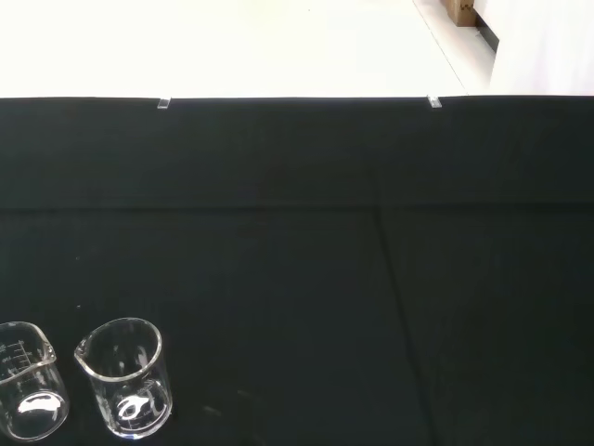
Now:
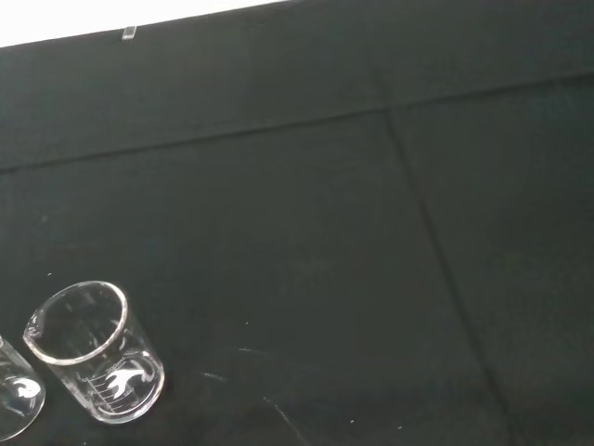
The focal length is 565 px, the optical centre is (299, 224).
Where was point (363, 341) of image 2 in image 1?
[337, 398]
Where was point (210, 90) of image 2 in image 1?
[229, 167]
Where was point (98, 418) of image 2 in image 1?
[114, 431]
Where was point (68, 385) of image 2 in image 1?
[98, 398]
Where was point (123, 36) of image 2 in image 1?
[158, 106]
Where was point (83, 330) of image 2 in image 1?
[120, 356]
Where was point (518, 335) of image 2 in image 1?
[460, 410]
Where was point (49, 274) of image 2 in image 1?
[80, 305]
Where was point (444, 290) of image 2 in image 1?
[406, 365]
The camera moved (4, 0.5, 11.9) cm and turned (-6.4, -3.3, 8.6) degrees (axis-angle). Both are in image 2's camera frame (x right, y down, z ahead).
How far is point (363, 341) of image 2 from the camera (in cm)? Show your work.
Match in image 1: (337, 398)
Lens distortion: small
Corrected for the turn = (337, 398) rotated by (6.4, 3.3, -8.6) degrees = (389, 322)
Parallax in x = 389 - 363 = 26 px
Pixels from centre = 389 - 299 = 90 px
Depth = (focal length · move right - pixels from centre · move ahead) / parallax = (565 · 4 - 90 · 11.9) / 26 = (2260 - 1071) / 26 = 1189 / 26 = 45.7 cm
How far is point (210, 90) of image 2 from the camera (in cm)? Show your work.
Match in image 1: (229, 167)
Lens distortion: small
Corrected for the turn = (229, 167) rotated by (6.4, 3.3, -8.6) degrees = (248, 112)
Parallax in x = 248 - 210 = 38 px
Pixels from centre = 248 - 299 = -51 px
Depth = (focal length · move right - pixels from centre · move ahead) / parallax = (565 · 4 - (-51) · 11.9) / 38 = (2260 - (-606.9)) / 38 = 2866.9 / 38 = 75.4 cm
